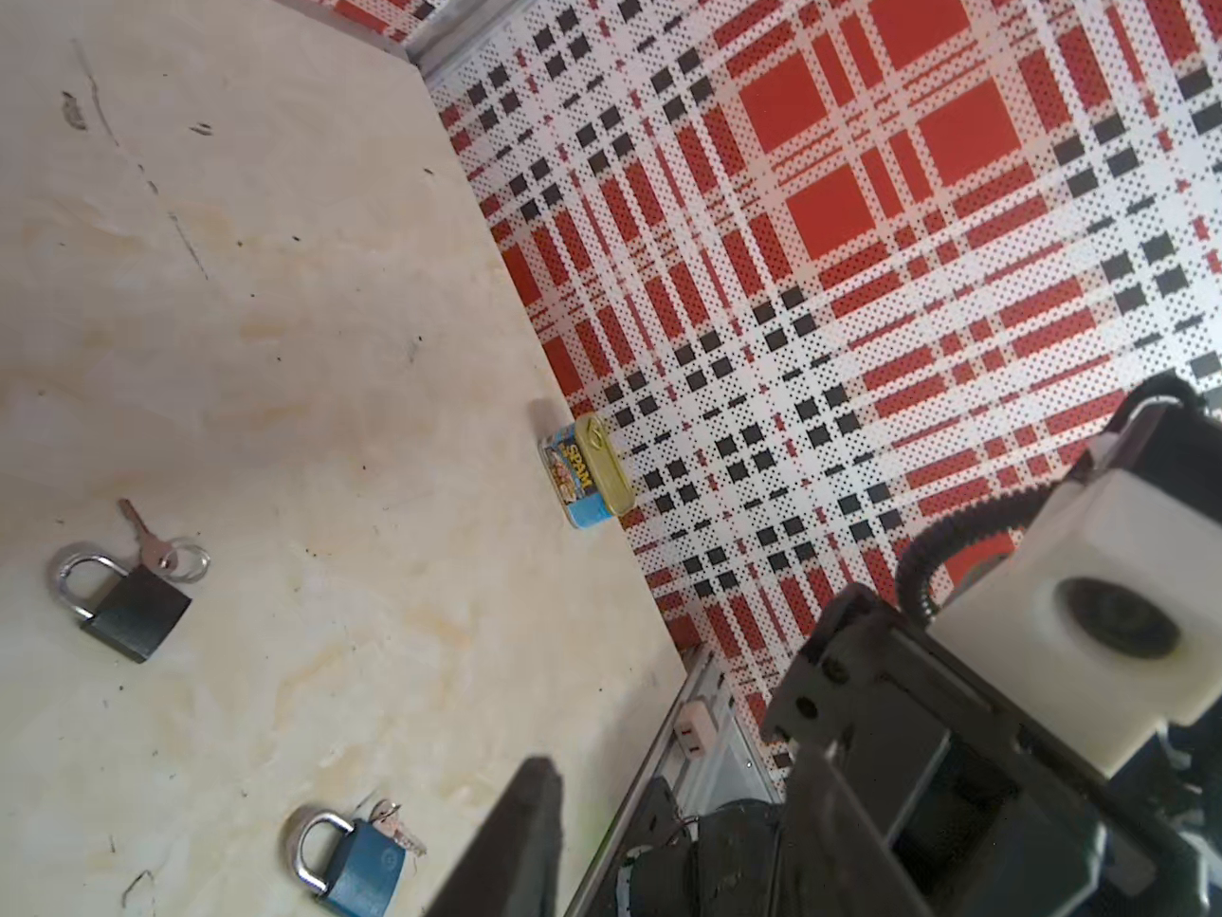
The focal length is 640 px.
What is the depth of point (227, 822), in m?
0.30
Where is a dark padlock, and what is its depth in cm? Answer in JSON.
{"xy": [138, 611], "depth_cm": 29.0}
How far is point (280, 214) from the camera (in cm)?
45.9
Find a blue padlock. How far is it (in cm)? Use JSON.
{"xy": [359, 879], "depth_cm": 32.7}
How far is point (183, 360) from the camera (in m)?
0.36
